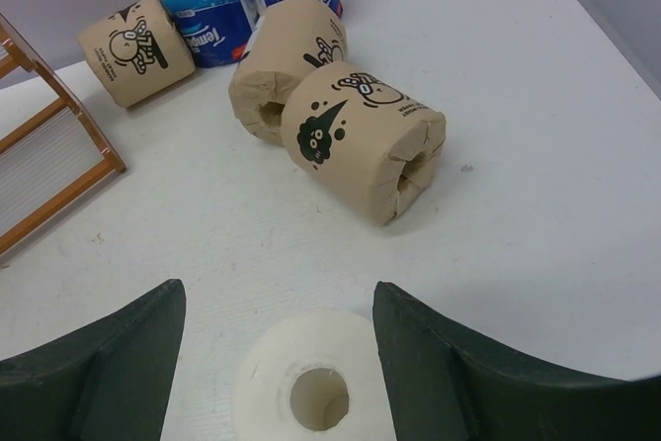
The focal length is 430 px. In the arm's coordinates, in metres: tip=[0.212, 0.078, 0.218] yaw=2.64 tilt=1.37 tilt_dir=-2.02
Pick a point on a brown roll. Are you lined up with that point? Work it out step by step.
Brown roll: pixel (364, 135)
Spot straight below the gripper: (333, 362)
Offset right in the image ≈ 0.032 m
Offset up in the image ≈ 0.170 m
Image right, in the arm's axes = (cos(yaw), sin(yaw)) = (cos(2.64), sin(2.64)) = (-0.877, 0.481)
Image up, in the arm's axes = (-sin(yaw), cos(yaw)) = (-0.481, -0.877)
Move = offset right * image right + offset up * image up = 0.032 * (-0.877, 0.481) + 0.170 * (-0.481, -0.877) = (-0.110, -0.134) m
Target = tip + move = (0.212, 0.078) + (-0.110, -0.134) = (0.102, -0.056) m
Length of the move = sqrt((-0.110)^2 + (-0.134)^2) = 0.173 m
Lined up (within 0.02 m)? 0.173 >= 0.02, so no
